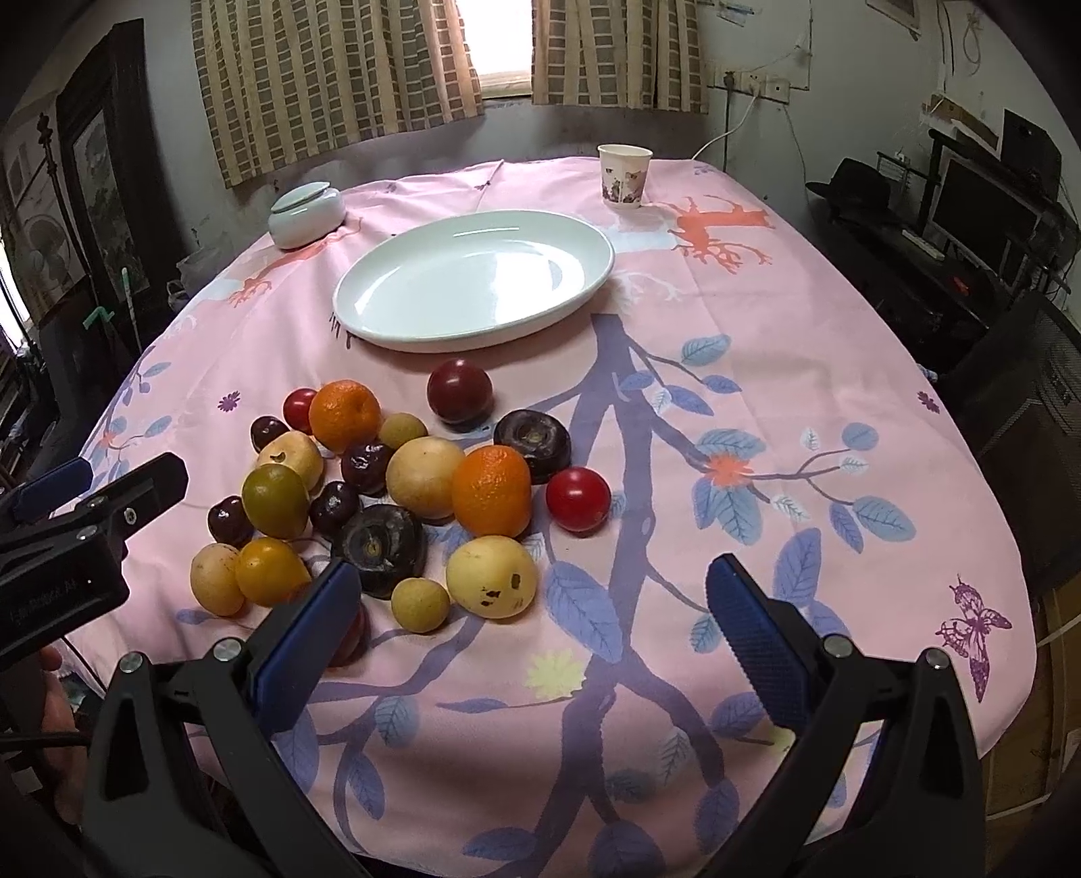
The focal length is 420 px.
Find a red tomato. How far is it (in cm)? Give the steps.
Position in the image: (575, 495)
Endpoints: (564, 469), (594, 528)
Size in the image = sqrt((594 - 564)^2 + (528 - 469)^2) = 66 px
True size ≈ 3.2 cm
Distance = focal length * true size / size in the image = 420 * 3.2 / 66 = 20.4 cm
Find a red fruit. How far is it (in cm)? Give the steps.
Position in the image: (459, 388)
Endpoints: (427, 397), (491, 384)
Size in the image = sqrt((491 - 427)^2 + (397 - 384)^2) = 65 px
True size ≈ 4.0 cm
Distance = focal length * true size / size in the image = 420 * 4.0 / 65 = 25.8 cm
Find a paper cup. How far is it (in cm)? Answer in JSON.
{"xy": [625, 166], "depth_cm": 43.8}
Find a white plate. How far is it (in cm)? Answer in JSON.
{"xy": [471, 281], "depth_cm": 37.1}
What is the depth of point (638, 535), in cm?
19.9
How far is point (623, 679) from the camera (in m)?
0.150
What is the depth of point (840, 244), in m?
1.064
